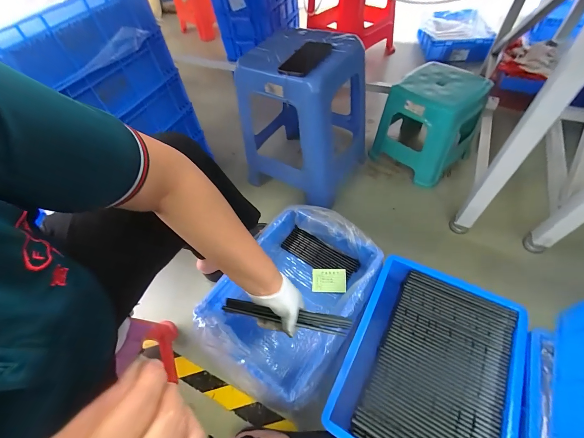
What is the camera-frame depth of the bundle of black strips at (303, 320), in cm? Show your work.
Edges: (224, 304), (351, 328)
True size across the view ≈ 22.9 cm
Size in the image = sqrt((351 - 224)^2 + (328 - 304)^2) = 129 px
Focal length ≈ 270 px
Distance from the camera = focal length * true size / size in the image = 270 * 22.9 / 129 = 47.9 cm
